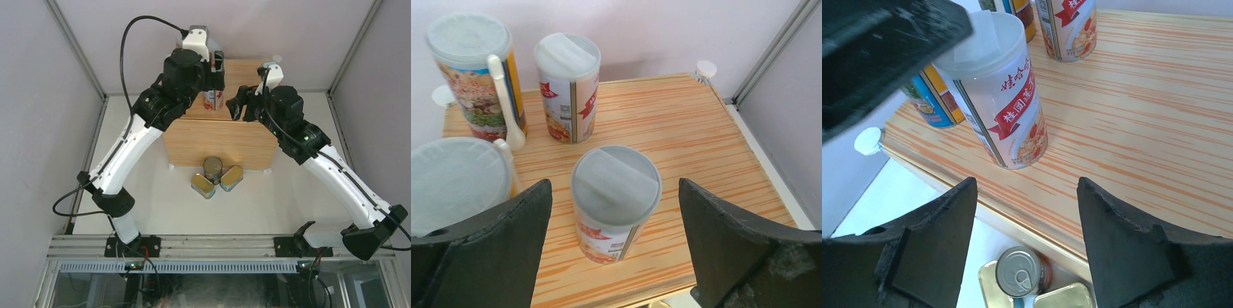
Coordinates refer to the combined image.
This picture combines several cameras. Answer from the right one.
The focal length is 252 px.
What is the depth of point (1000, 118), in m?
0.186
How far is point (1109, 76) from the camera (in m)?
0.281
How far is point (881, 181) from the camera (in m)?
0.705
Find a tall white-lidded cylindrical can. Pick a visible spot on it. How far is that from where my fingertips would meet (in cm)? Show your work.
Where the fingertips would meet: pixel (1026, 182), depth ≈ 14.9 cm
Tall white-lidded cylindrical can: pixel (1005, 95), depth ≈ 17.1 cm
Forward = object depth - fingertip depth = 17.1 - 14.9 = 2.2 cm
Right of the fingertips ≈ -1.5 cm
Down from the fingertips ≈ -5.6 cm
Total distance = √(forward² + right² + down²) = √(2.2² + (-1.5)² + (-5.6)²) = 6.2 cm
